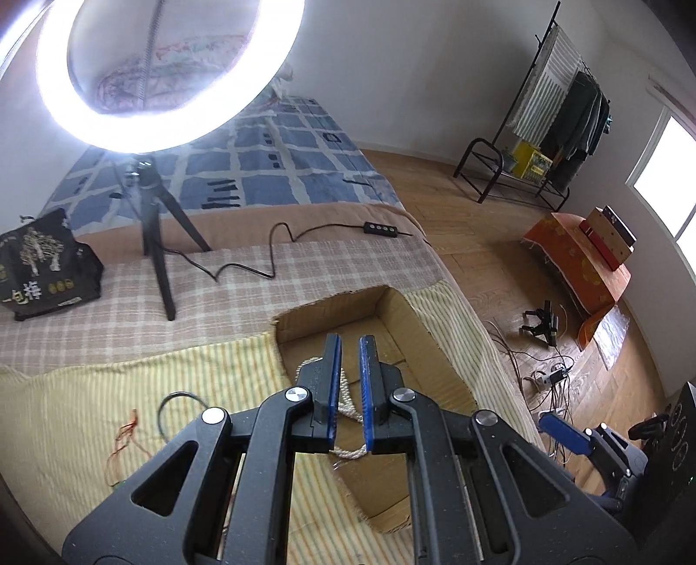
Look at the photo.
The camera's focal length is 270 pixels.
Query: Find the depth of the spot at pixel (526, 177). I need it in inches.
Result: 65.7 inches
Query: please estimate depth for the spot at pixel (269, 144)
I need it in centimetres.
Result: 71.1 centimetres
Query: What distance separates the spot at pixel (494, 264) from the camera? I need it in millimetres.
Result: 1181 millimetres
